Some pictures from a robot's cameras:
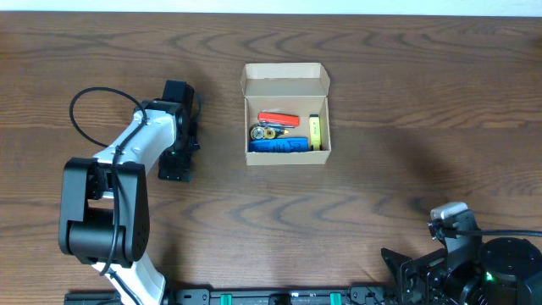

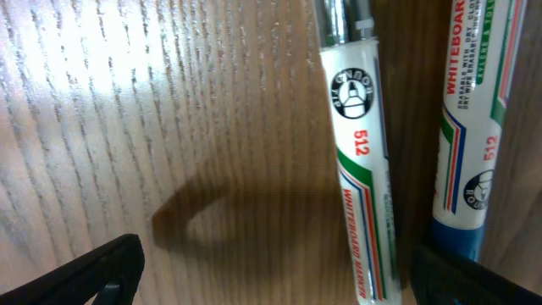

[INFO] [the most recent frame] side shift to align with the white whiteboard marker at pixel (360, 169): right: 26 millimetres
